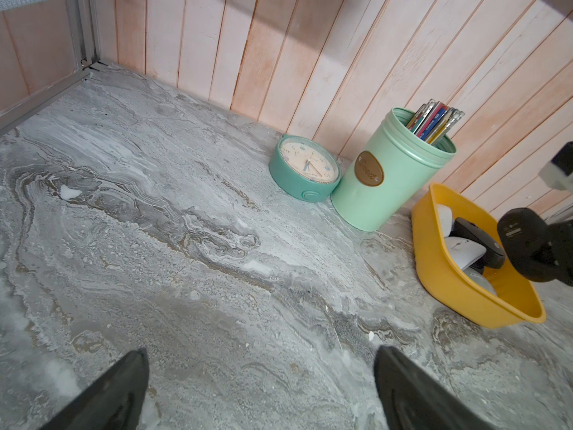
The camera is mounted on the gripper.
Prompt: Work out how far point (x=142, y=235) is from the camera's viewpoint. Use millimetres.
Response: Somewhere near 250 millimetres.

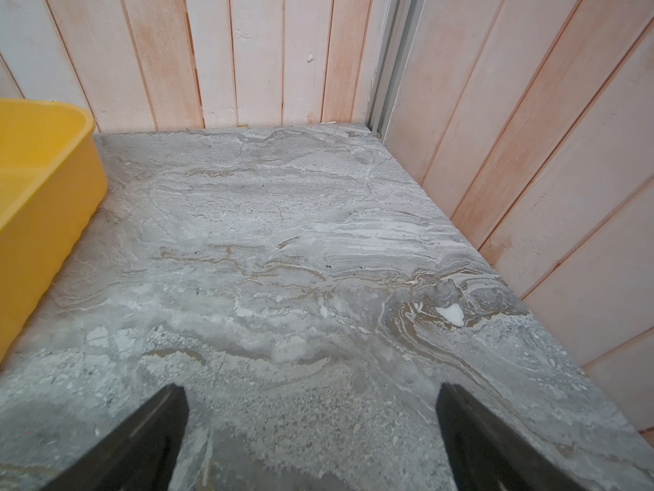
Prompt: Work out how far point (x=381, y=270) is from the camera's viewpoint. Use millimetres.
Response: Somewhere near 250 millimetres.

